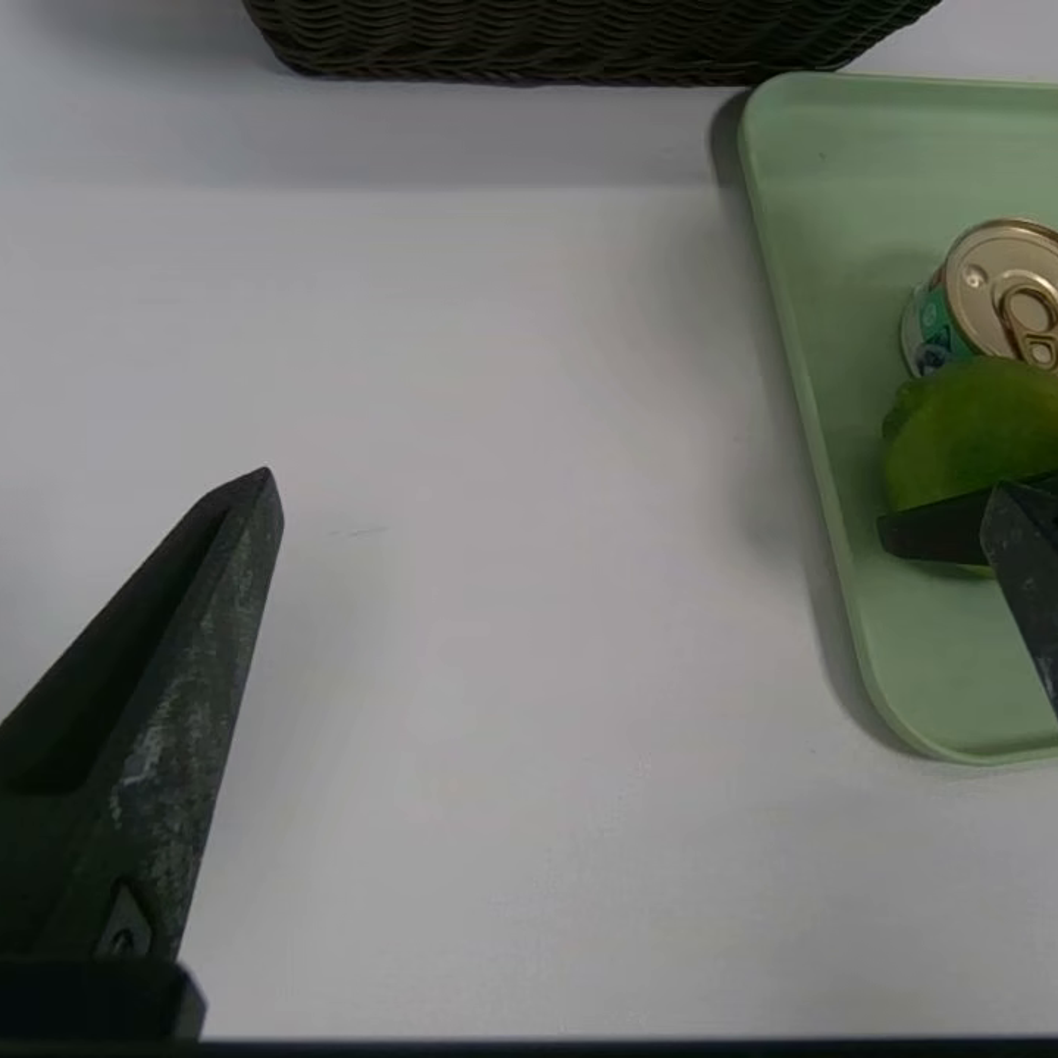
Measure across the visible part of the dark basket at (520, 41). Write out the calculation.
Actual size ≈ 22.3 cm
Edge pixels: (269, 42), (876, 42)
Size in pixels = 876 − 269 = 607 px
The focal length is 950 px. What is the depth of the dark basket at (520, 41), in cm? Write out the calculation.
Distance = focal length × actual size / size in pixels = 950 × 22.3 / 607 = 34.9 cm
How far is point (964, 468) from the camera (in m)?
0.27
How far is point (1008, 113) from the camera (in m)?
0.40
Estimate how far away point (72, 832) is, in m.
0.07
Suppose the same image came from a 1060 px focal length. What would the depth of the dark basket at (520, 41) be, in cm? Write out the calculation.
Distance = focal length × actual size / size in pixels = 1060 × 22.3 / 607 = 38.9 cm
